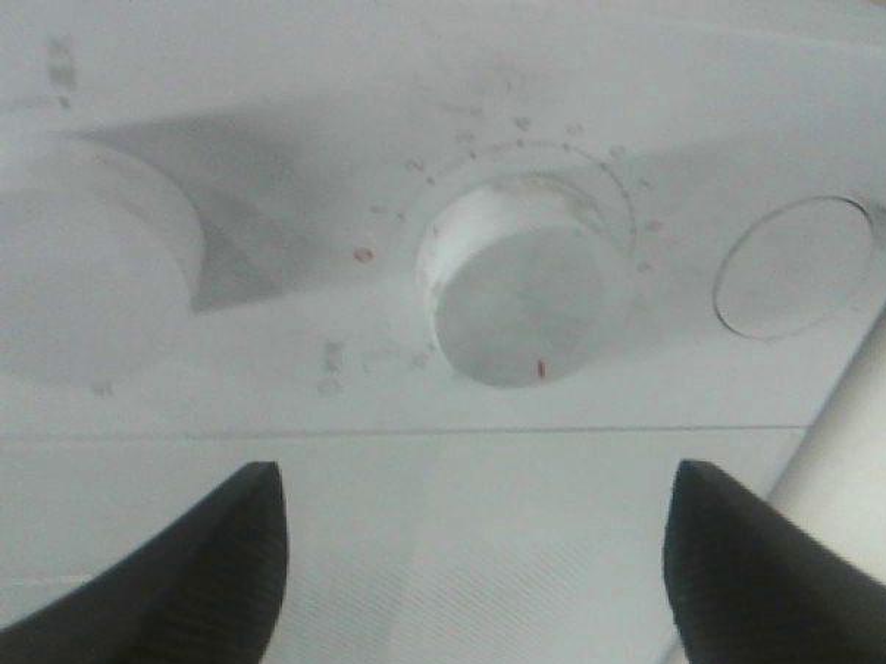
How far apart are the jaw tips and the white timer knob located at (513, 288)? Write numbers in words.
Four centimetres.

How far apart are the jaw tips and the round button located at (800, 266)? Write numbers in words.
Nine centimetres.

